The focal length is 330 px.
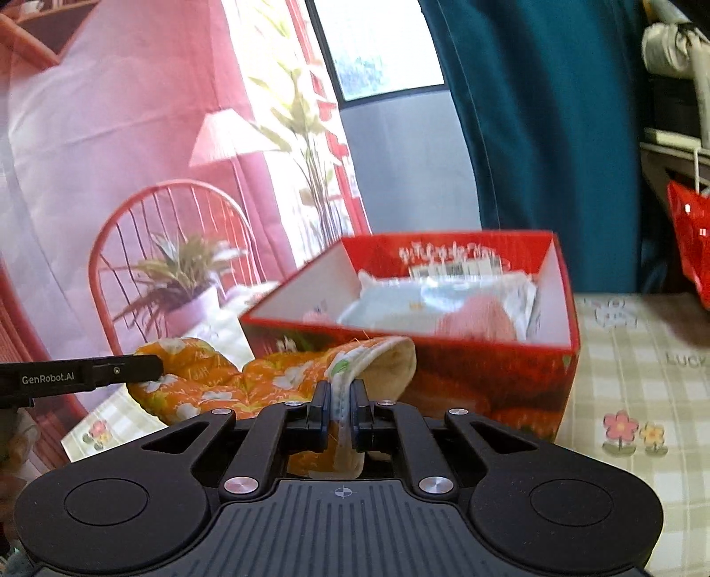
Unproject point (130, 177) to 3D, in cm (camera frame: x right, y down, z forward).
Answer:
(-39.9, -25.8, 50.9)

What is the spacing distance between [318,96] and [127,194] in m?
0.699

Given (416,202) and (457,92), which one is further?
(416,202)

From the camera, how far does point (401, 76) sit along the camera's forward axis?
169.1 centimetres

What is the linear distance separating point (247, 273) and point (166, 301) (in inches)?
8.99

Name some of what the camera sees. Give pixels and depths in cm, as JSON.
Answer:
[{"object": "red box", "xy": [488, 368], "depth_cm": 21.2}]

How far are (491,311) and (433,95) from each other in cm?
193.7

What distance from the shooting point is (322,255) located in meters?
0.455

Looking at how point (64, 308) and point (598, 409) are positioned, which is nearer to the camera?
point (598, 409)

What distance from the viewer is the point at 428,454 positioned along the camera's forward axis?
66 millimetres

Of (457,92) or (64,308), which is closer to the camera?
(457,92)

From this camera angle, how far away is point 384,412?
0.097 meters

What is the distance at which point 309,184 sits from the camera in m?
0.927

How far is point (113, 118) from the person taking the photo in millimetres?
446

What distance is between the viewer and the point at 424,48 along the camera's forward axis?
155.0cm

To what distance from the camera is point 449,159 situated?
5.861 feet

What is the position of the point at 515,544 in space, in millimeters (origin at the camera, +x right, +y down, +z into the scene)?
(28, 37, 38)

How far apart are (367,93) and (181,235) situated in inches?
70.42
